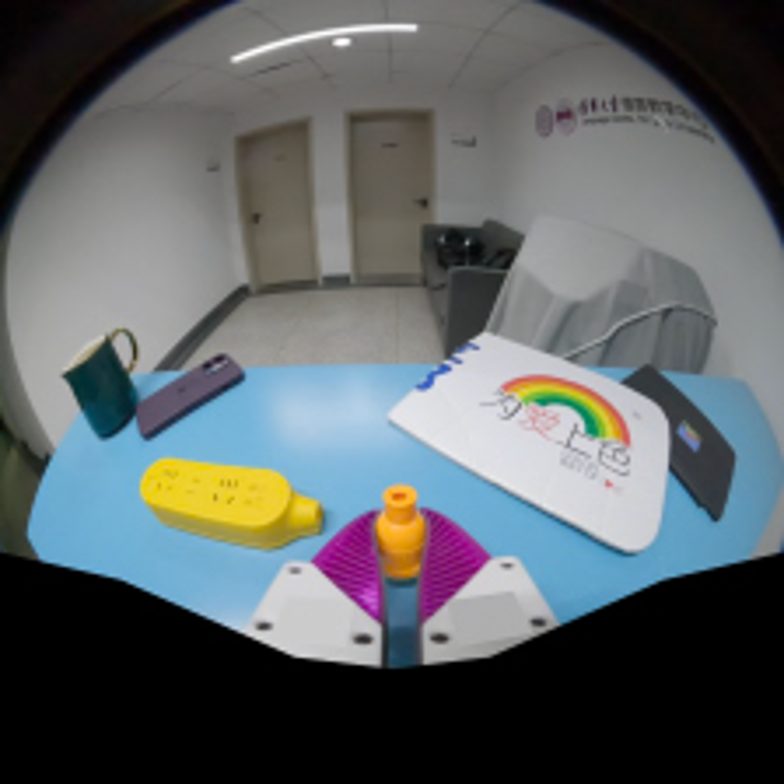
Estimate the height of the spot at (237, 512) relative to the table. 3.3 cm
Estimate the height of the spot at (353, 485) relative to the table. 0.0 cm
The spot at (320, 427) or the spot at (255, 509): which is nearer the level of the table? The spot at (320, 427)
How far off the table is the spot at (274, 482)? 3.3 cm
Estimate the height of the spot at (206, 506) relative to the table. 3.4 cm
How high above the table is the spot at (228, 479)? 3.2 cm
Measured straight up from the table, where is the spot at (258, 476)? 3.2 cm
